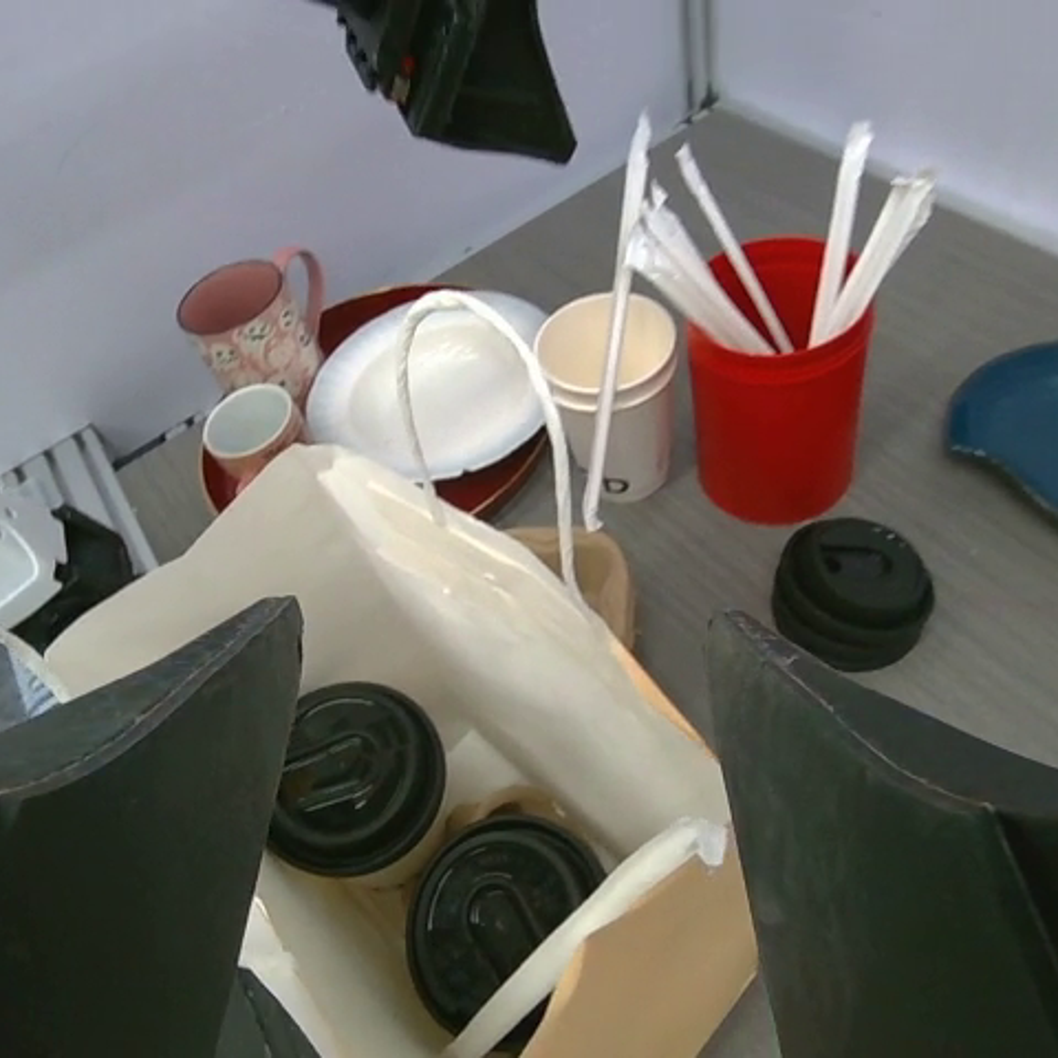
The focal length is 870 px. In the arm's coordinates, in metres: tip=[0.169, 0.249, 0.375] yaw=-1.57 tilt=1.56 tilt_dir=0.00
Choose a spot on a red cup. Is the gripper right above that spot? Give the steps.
Red cup: pixel (779, 417)
Spot straight below the gripper: (666, 1020)
Error right in the image ~ 0.103 m
Error up in the image ~ 0.284 m
Image right, in the arm's axes = (cos(yaw), sin(yaw)) = (cos(-1.57), sin(-1.57)) = (0.001, -1.000)
Image up, in the arm's axes = (-sin(yaw), cos(yaw)) = (1.000, 0.001)
Move = error right * image right + error up * image up = 0.103 * (0.001, -1.000) + 0.284 * (1.000, 0.001) = (0.284, -0.103) m
Target = tip + move = (0.169, 0.249) + (0.284, -0.103) = (0.453, 0.146) m
Length of the move = sqrt(0.284**2 + (-0.103)**2) = 0.302 m
Lined up (within 0.02 m)? 0.302 >= 0.02, so no
